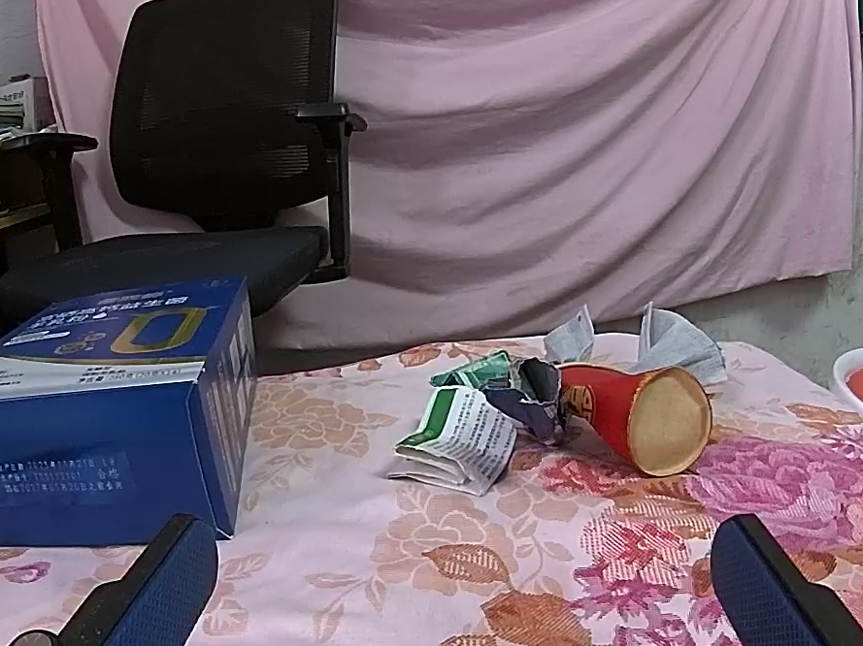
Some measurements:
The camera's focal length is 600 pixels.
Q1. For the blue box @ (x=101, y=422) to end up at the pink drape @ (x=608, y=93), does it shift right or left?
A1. right

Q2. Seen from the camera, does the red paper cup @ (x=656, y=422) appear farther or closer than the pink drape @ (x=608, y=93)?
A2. closer

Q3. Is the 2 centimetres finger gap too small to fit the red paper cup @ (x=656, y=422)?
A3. yes

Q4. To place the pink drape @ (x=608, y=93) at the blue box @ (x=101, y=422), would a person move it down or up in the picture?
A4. down

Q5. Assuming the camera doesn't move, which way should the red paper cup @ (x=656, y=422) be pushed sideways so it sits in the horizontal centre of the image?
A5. left

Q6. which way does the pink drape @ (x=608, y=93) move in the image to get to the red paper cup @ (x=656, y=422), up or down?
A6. down

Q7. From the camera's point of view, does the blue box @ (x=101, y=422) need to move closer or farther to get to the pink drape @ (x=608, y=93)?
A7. farther

